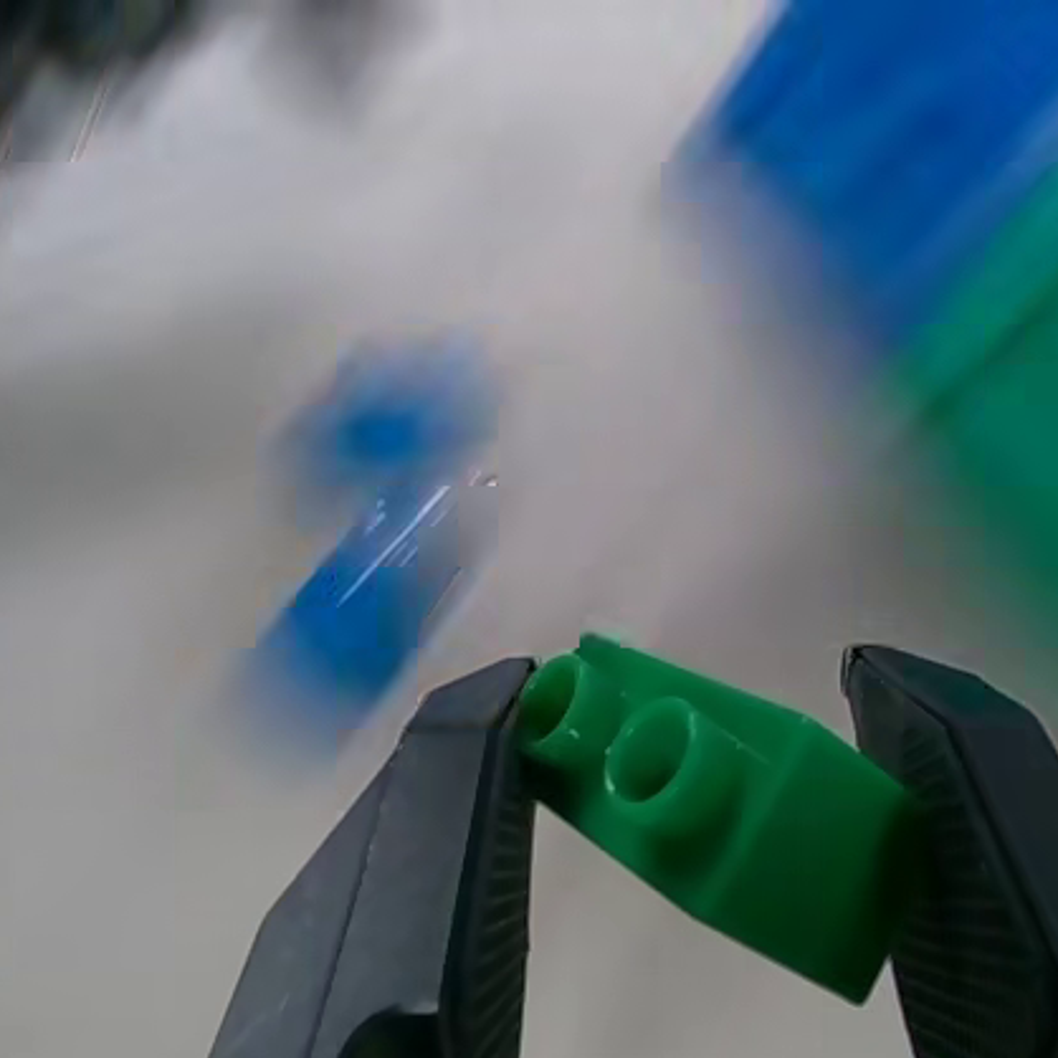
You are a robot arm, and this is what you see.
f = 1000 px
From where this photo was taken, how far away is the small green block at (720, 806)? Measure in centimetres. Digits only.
7.3
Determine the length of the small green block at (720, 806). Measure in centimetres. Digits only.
3.7
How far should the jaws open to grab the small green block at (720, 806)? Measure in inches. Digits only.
0.7
